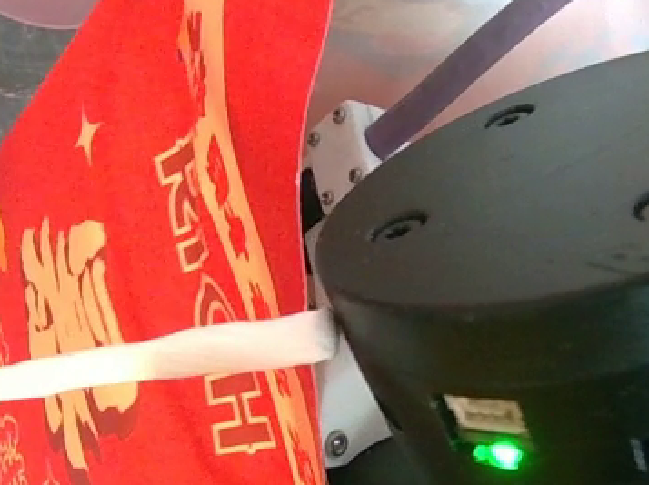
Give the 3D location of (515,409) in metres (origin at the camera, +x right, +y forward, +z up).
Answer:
(0.015, 0.053, -0.013)

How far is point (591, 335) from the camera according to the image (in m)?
0.048

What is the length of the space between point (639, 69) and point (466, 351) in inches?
2.02

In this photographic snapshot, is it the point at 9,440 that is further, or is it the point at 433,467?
the point at 9,440

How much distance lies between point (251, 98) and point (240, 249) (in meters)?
0.021

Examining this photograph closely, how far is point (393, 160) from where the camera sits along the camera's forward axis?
0.093m

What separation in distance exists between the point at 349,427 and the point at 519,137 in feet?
0.315

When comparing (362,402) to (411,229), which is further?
(362,402)

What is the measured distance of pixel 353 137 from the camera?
15.2 centimetres

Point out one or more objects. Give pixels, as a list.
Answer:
- red bag wall (115, 313)

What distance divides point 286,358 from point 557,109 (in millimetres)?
43

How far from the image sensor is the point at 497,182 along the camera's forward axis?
0.072 meters

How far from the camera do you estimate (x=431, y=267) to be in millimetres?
61

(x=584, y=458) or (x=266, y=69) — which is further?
(x=266, y=69)

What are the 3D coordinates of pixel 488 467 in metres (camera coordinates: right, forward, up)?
(0.014, 0.058, -0.019)

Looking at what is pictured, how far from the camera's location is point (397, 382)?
62 mm

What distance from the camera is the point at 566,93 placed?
0.292ft

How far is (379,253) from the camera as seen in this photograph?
68mm
